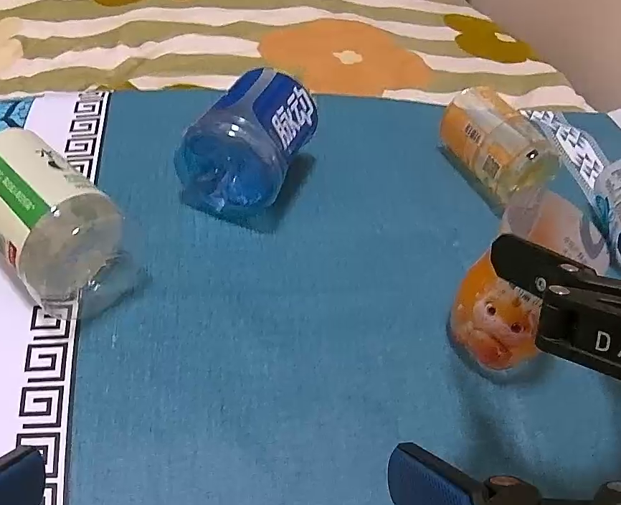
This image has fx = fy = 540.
Is the blue cup at (252, 150) further back in the scene than the green-labelled cup at (40, 214)? True or false? -> True.
Is the flower-print quilt at (154, 18) further back in the scene than the teal mat at (226, 333)? True or false? -> True.
Is the yellow cup at (496, 150) further back in the scene than the orange cup at (496, 311)? True or false? -> True.
Is the point at (581, 318) further back in the scene than the point at (332, 129)? True or false? -> False.
Is the point at (593, 137) further back in the scene than the point at (184, 308)? True or false? -> True.
Find the distance between the blue cup at (252, 150) and the green-labelled cup at (40, 214). Tell me briefly. -> About 0.115 metres apart.
